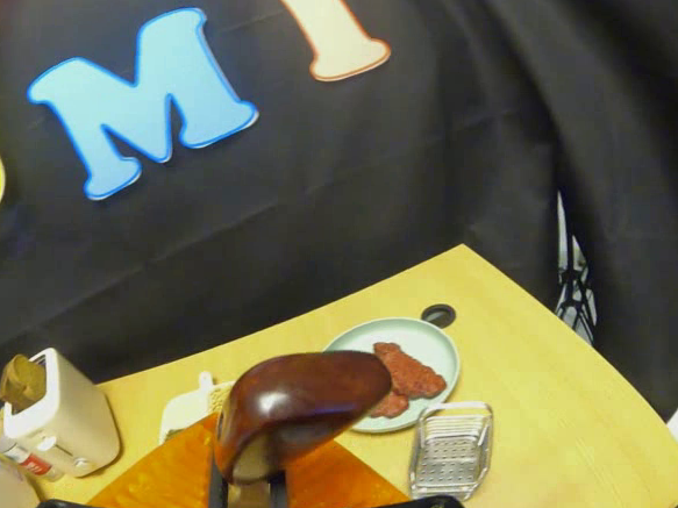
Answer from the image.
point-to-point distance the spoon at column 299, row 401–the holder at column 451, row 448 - 39 centimeters.
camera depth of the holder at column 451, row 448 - 36 centimeters.
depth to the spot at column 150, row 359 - 69 centimeters.
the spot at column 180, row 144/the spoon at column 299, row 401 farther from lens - The spot at column 180, row 144.
